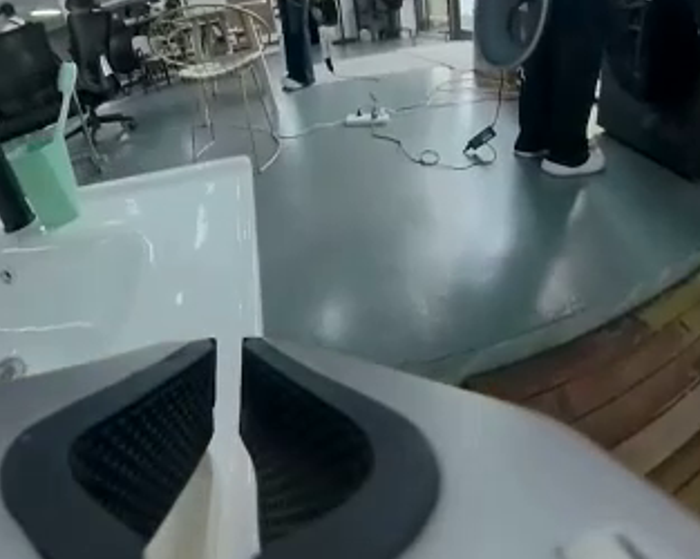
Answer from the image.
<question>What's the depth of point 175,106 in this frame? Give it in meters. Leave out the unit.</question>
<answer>2.41</answer>
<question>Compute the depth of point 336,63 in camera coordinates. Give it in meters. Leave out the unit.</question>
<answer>2.98</answer>
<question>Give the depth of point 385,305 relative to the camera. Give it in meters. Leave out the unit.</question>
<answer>0.85</answer>
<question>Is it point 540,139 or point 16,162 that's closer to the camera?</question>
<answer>point 16,162</answer>
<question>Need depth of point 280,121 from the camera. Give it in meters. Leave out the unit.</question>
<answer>1.78</answer>
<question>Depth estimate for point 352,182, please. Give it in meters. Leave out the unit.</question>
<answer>1.26</answer>
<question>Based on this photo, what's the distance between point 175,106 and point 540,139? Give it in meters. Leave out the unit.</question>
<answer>2.72</answer>
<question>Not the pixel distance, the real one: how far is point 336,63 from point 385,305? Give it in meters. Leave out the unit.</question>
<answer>3.04</answer>
